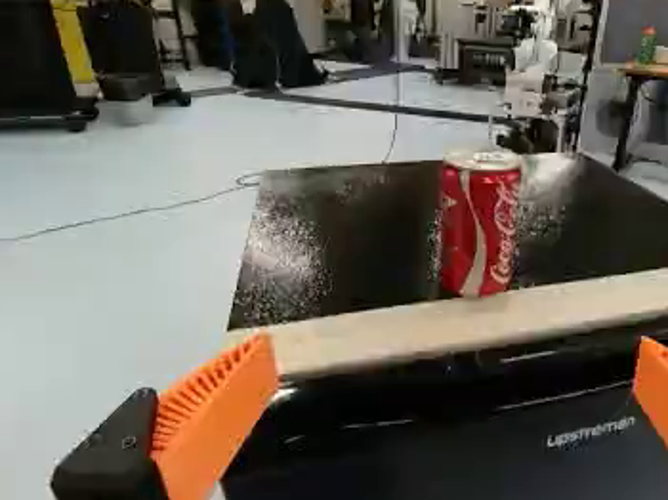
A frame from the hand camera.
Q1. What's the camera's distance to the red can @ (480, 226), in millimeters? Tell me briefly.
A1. Measured from the camera, the red can @ (480, 226) is 306 millimeters away.

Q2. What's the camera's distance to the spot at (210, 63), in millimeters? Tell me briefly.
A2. Measured from the camera, the spot at (210, 63) is 7339 millimeters away.

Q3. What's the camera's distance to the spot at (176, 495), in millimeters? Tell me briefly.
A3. Measured from the camera, the spot at (176, 495) is 134 millimeters away.

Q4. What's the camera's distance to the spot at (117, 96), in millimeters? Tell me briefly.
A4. Measured from the camera, the spot at (117, 96) is 4155 millimeters away.

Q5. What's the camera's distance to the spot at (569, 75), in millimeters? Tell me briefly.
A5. Measured from the camera, the spot at (569, 75) is 2795 millimeters away.

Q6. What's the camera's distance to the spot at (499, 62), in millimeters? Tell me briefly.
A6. Measured from the camera, the spot at (499, 62) is 5701 millimeters away.

